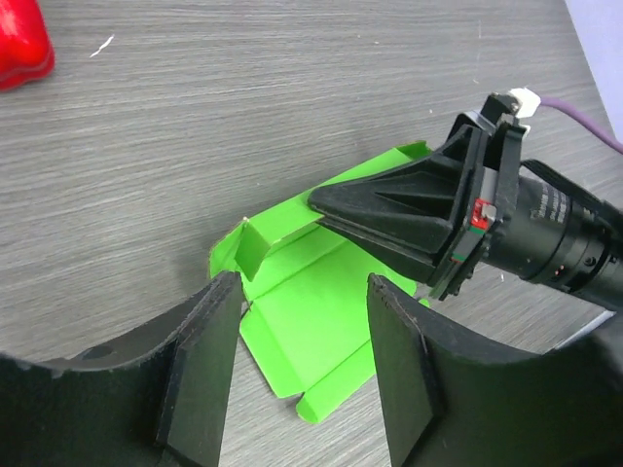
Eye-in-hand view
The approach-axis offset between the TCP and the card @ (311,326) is 2.1 inches.
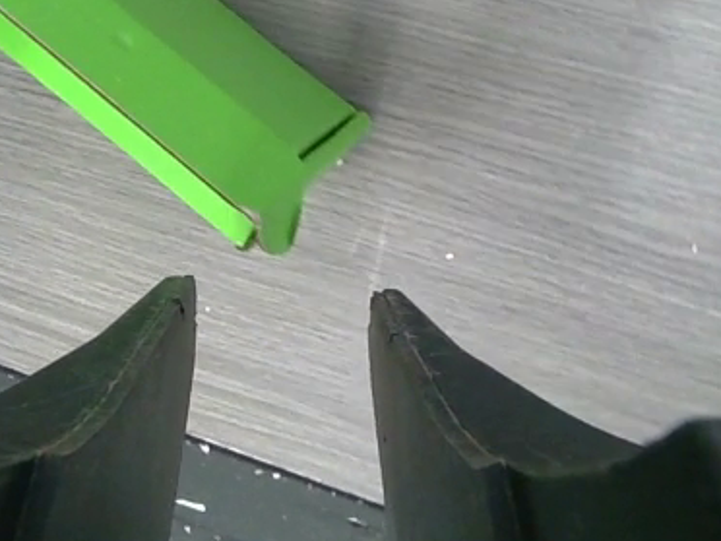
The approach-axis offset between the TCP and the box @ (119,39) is 2.6 inches.
